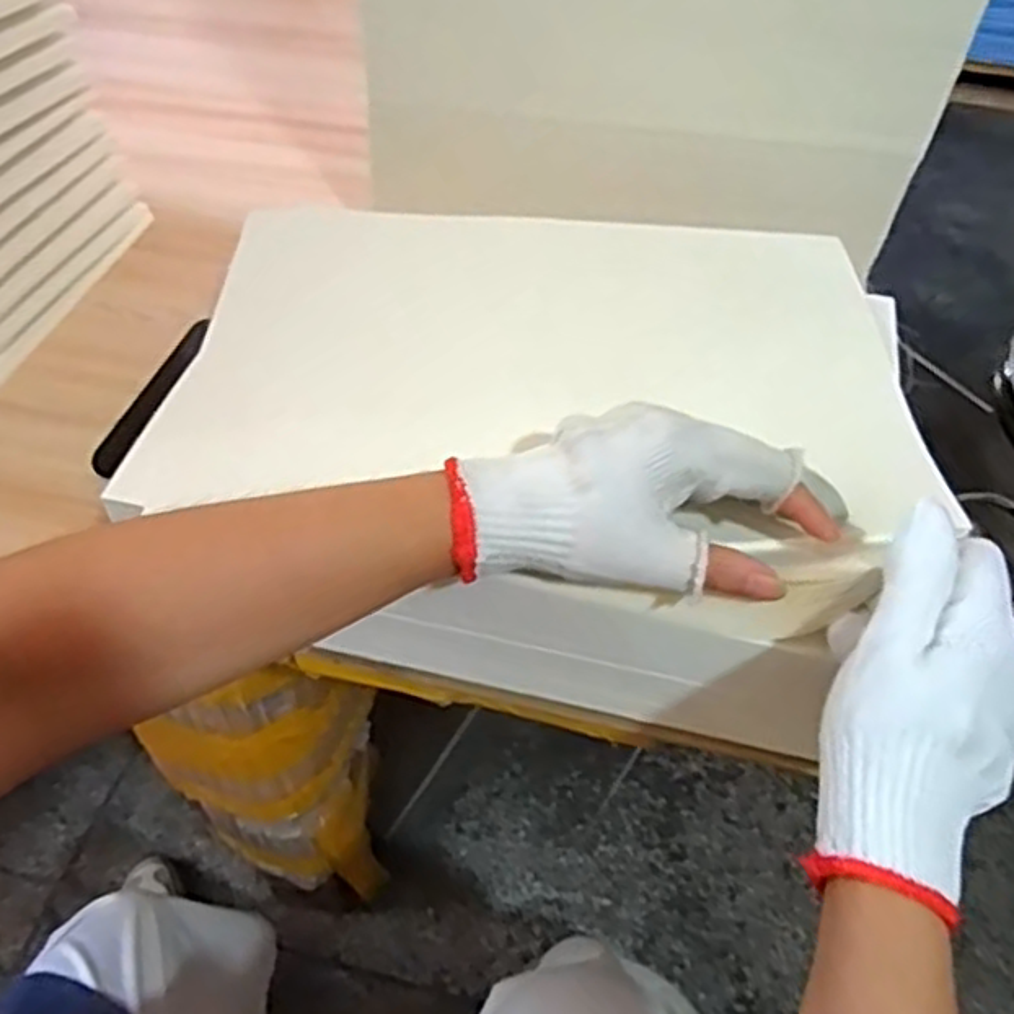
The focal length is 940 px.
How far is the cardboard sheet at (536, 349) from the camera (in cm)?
52.2
